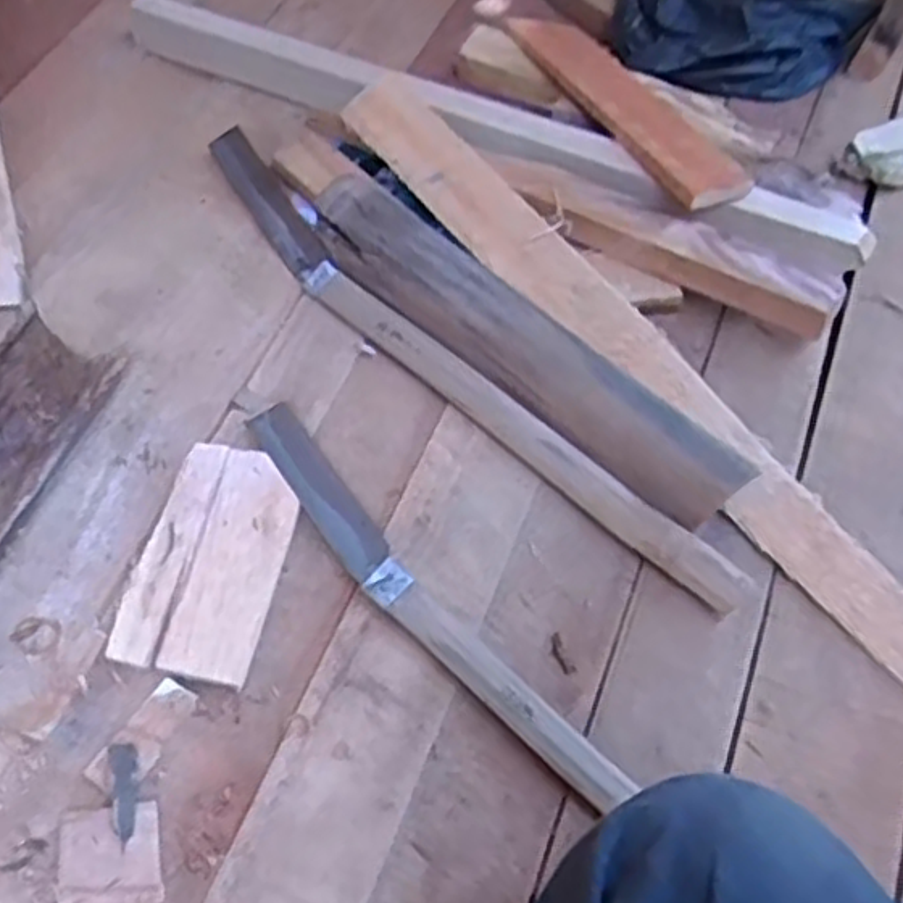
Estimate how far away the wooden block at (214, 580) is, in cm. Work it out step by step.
Opposite edges: (250, 450), (174, 676)
Physical size ≈ 17.1 cm
Size in pixels = √((250 − 174)² + (676 − 450)²) = 238 px
Focal length ≈ 980 px
Depth = focal length × physical size ÷ size in pixels = 980 × 17.1 ÷ 238 = 70.4 cm
